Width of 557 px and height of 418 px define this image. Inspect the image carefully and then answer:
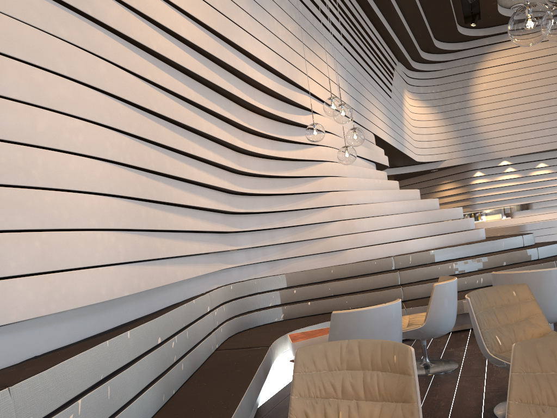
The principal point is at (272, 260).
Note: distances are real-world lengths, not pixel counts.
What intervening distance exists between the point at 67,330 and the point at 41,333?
18cm

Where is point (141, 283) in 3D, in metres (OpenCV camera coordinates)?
(-0.76, 0.13, 2.78)

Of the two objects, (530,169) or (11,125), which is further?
(530,169)

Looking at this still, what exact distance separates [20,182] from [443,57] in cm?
1282

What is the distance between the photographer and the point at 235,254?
512 centimetres

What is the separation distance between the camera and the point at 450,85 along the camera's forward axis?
1261 centimetres

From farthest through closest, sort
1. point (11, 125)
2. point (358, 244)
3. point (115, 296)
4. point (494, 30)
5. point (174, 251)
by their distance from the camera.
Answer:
point (494, 30) → point (358, 244) → point (174, 251) → point (115, 296) → point (11, 125)

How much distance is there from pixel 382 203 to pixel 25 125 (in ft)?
16.5

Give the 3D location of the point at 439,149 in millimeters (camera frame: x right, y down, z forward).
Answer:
(4406, -2938, 12706)

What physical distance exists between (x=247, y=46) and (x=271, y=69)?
538mm

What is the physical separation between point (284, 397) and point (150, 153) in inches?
87.4

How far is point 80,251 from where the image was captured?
222 centimetres

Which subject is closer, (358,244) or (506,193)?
(358,244)

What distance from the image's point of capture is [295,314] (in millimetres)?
5546

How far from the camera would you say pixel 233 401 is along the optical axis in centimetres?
282

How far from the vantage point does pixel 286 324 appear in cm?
529

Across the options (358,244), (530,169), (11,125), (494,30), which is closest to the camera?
(11,125)

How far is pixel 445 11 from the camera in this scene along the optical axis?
10386 millimetres

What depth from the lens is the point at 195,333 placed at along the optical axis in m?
3.73

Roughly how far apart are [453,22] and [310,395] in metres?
11.4

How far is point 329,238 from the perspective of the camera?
5.78 m

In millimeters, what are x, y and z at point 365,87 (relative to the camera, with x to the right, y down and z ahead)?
(1524, -2847, 7871)

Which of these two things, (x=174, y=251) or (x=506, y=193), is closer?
(x=174, y=251)
